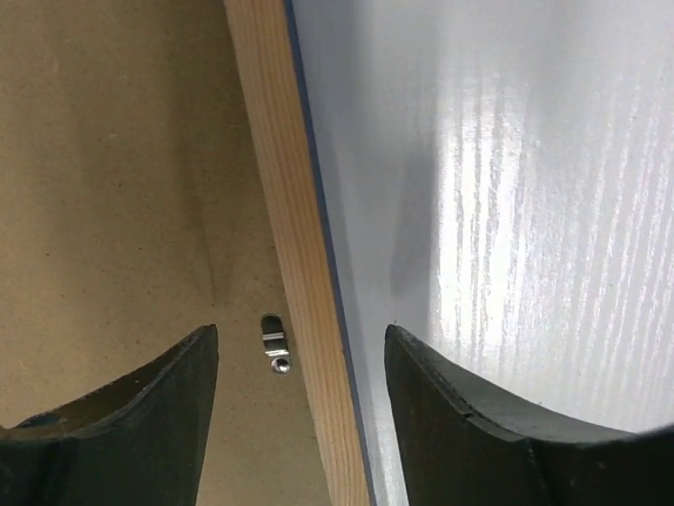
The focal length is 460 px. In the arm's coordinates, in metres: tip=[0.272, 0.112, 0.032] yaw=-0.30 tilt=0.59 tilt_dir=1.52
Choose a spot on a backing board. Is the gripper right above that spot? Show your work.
Backing board: pixel (75, 176)
Going straight down, the gripper lands at: (299, 319)
Error right in the picture ≈ -0.077 m
Error up in the picture ≈ 0.044 m
Picture right, in the arm's axes = (cos(yaw), sin(yaw)) = (cos(-0.30), sin(-0.30)) = (0.955, -0.296)
Picture up, in the arm's axes = (-sin(yaw), cos(yaw)) = (0.296, 0.955)
Move = error right · picture right + error up · picture up = -0.077 · (0.955, -0.296) + 0.044 · (0.296, 0.955) = (-0.061, 0.065) m
Target = tip + move = (0.272, 0.112) + (-0.061, 0.065) = (0.211, 0.177) m
Distance to move = √((-0.061)² + 0.065²) = 0.089 m
Lined up (within 0.02 m)? 0.089 ≥ 0.02, so no
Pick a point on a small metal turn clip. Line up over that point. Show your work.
Small metal turn clip: pixel (274, 341)
Going straight down, the gripper lands at: (299, 319)
Error right in the picture ≈ -0.010 m
Error up in the picture ≈ -0.014 m
Picture right, in the arm's axes = (cos(yaw), sin(yaw)) = (cos(-0.30), sin(-0.30)) = (0.955, -0.296)
Picture up, in the arm's axes = (-sin(yaw), cos(yaw)) = (0.296, 0.955)
Move = error right · picture right + error up · picture up = -0.010 · (0.955, -0.296) + (-0.014) · (0.296, 0.955) = (-0.014, -0.010) m
Target = tip + move = (0.272, 0.112) + (-0.014, -0.010) = (0.258, 0.102) m
Distance to move = √((-0.014)² + (-0.010)²) = 0.017 m
Already lined up (within 0.02 m)? 0.017 < 0.02, so yes
